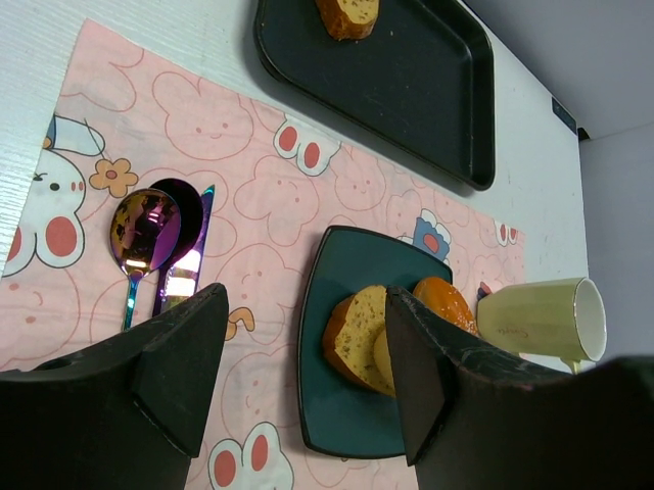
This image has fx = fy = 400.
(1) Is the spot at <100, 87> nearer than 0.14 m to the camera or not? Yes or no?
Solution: no
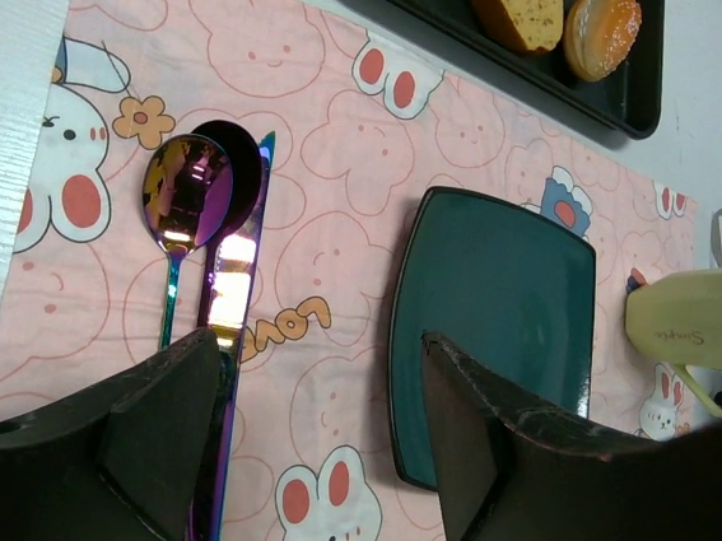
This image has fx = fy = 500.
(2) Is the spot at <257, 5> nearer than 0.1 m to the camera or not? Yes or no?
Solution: no
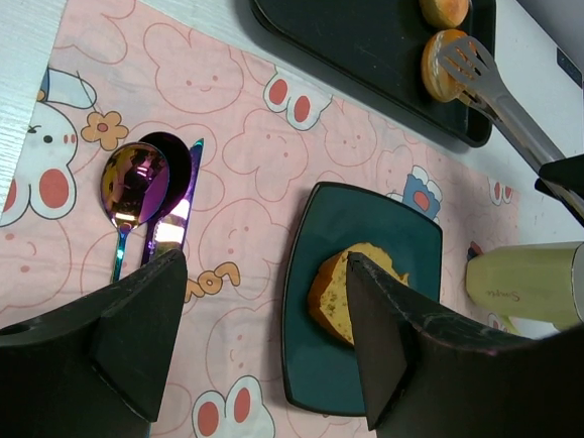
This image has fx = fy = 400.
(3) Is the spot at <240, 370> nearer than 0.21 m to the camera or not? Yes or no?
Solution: no
